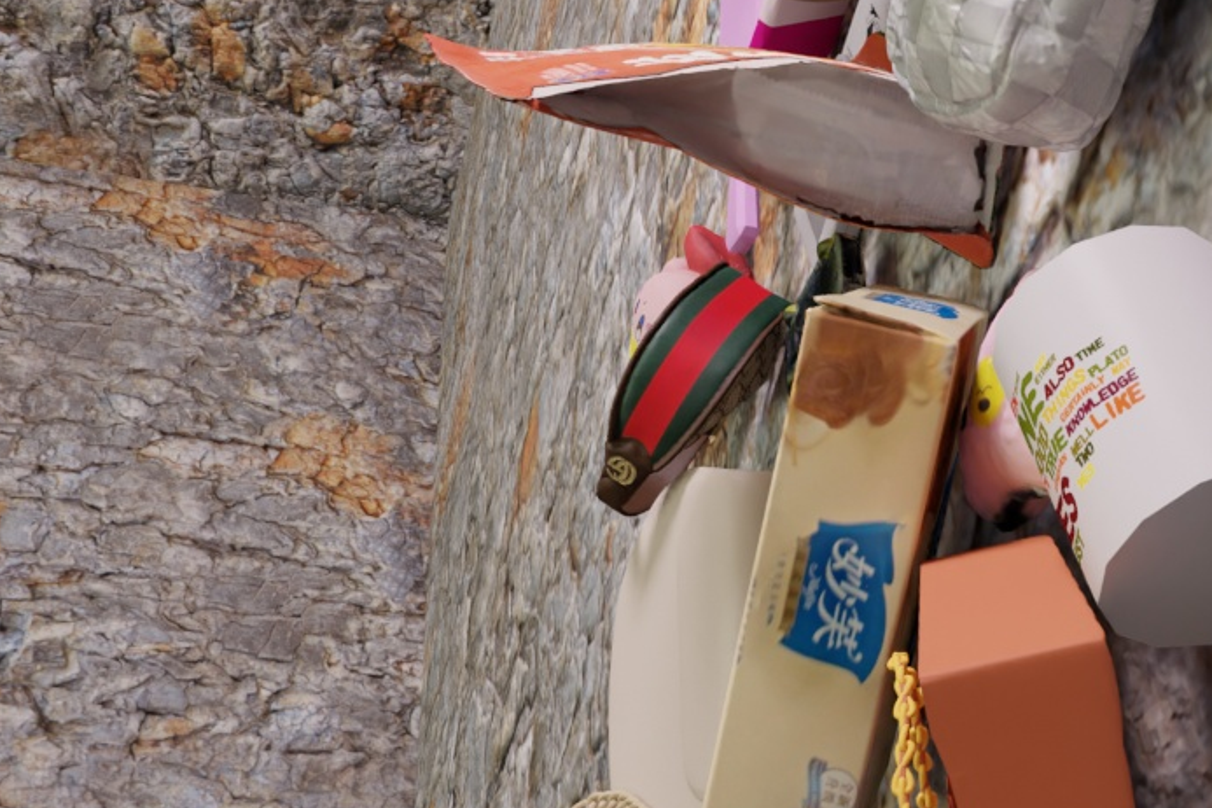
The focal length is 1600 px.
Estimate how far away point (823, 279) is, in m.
0.794
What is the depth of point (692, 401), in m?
0.852
